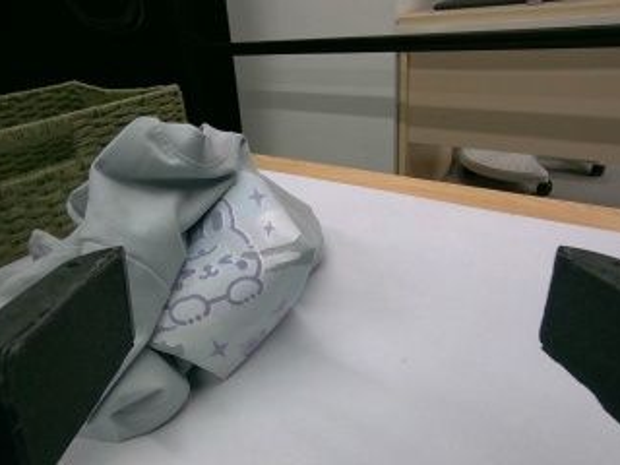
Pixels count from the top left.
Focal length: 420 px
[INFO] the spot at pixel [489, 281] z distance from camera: 31.6 cm
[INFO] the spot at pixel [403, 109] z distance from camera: 152.1 cm
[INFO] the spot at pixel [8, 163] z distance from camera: 38.1 cm
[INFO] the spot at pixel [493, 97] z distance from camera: 135.1 cm
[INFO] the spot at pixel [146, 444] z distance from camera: 21.4 cm
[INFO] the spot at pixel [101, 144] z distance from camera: 45.0 cm
